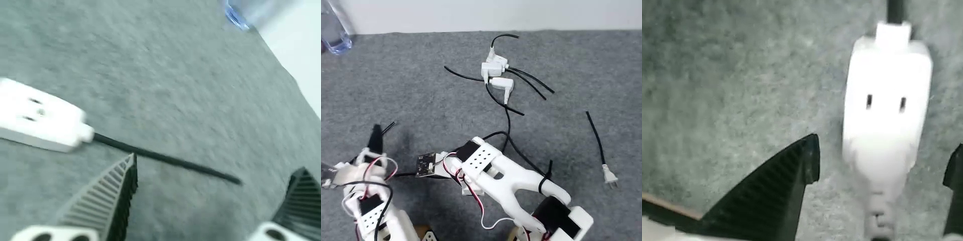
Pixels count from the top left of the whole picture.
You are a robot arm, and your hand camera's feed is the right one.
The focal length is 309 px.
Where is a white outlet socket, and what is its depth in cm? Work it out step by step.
Location: (886, 102)
Edges: (843, 124), (920, 134)
Apparent span = √((920 - 843)² + (134 - 124)²) = 78 px
True span ≈ 3.0 cm
Depth = focal length · true span / apparent span = 309 · 3.0 / 78 = 11.9 cm
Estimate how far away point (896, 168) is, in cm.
11.8
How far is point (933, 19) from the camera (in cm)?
11.3
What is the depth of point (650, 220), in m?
0.175
